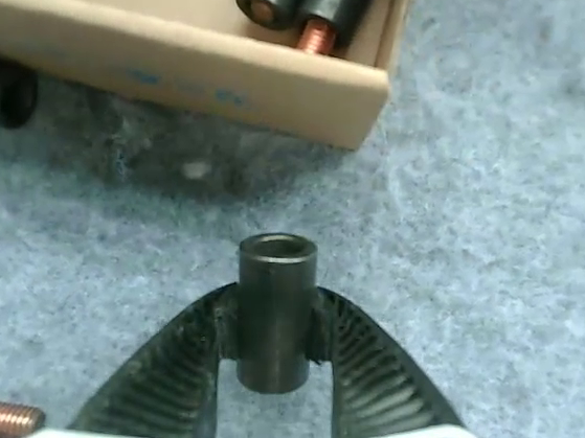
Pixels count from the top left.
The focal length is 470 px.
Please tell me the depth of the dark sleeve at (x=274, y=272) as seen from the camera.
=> 10.4 centimetres
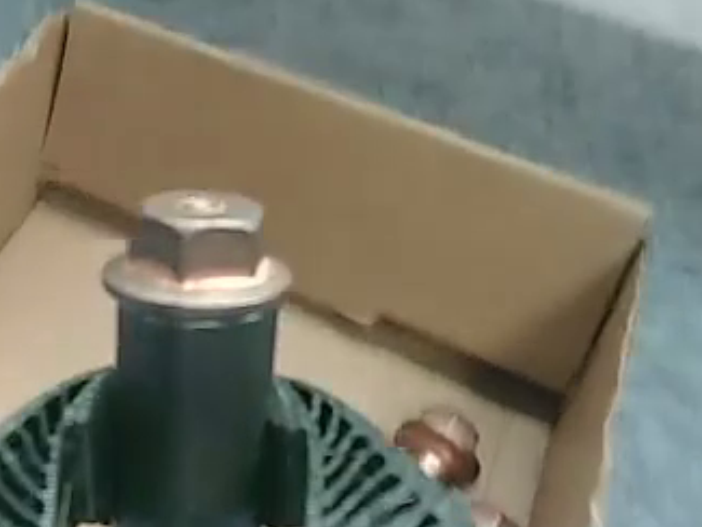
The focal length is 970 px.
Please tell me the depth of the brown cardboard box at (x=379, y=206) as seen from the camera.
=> 24.3 centimetres
